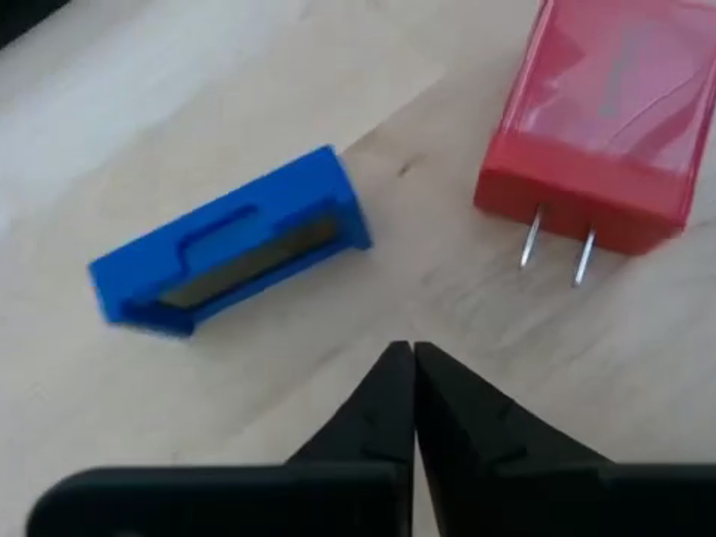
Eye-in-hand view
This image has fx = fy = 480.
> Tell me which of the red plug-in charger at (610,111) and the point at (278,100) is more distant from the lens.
the point at (278,100)
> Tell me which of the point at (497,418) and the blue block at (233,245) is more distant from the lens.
the blue block at (233,245)
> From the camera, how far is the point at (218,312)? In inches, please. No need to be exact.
about 5 in
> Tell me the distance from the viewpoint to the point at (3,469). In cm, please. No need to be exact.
about 13 cm
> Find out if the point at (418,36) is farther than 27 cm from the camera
no
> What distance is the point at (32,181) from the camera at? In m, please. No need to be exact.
about 0.15 m
